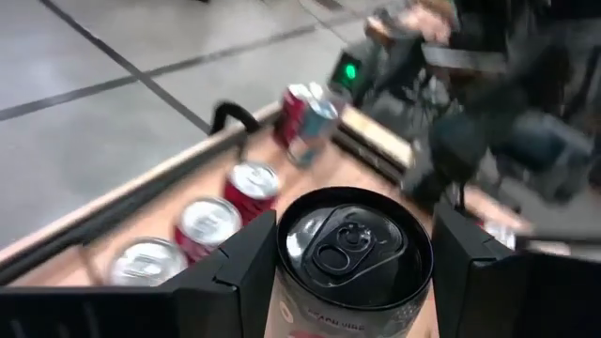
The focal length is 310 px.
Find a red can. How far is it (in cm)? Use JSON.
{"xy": [297, 93], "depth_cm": 57.3}
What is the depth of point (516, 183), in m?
1.839
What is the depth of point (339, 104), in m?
0.566
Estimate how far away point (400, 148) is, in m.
0.770
